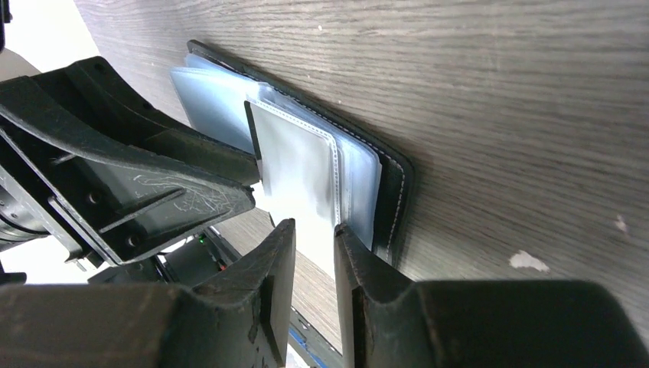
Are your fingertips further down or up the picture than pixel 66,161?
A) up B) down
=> B)
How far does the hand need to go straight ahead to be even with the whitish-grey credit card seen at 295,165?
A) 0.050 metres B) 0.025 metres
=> B)
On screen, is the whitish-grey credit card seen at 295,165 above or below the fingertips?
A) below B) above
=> B)
